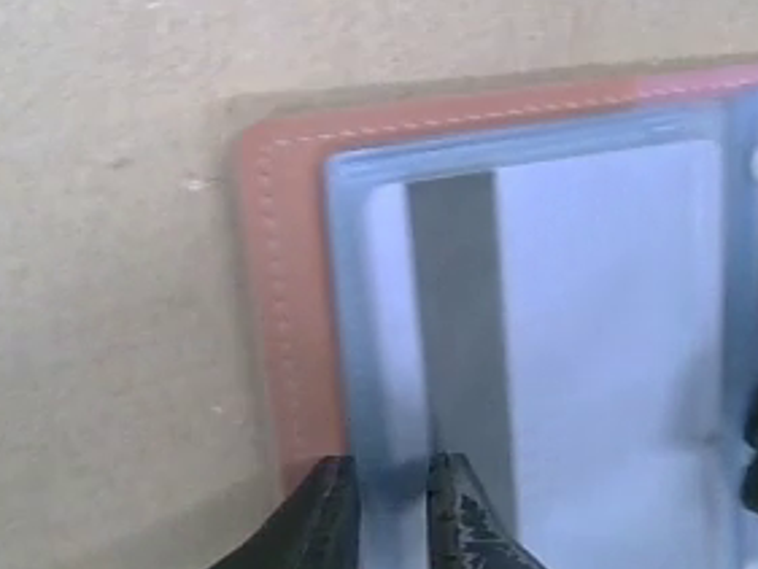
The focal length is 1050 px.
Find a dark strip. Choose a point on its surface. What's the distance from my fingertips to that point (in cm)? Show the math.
Where the fingertips would meet: pixel (392, 477), depth ≈ 14.8 cm
Dark strip: pixel (457, 262), depth ≈ 15.5 cm
Forward = object depth - fingertip depth = 15.5 - 14.8 = 0.7 cm
Right of the fingertips ≈ 0.9 cm
Down from the fingertips ≈ -3.0 cm
Total distance = sqrt(forward^2 + right^2 + down^2) = sqrt(0.7^2 + 0.9^2 + (-3.0)^2) = 3.2 cm
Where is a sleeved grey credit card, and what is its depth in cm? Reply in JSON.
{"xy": [573, 297], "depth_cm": 16.1}
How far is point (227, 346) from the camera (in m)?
0.151
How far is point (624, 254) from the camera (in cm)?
16.2
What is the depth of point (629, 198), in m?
0.160
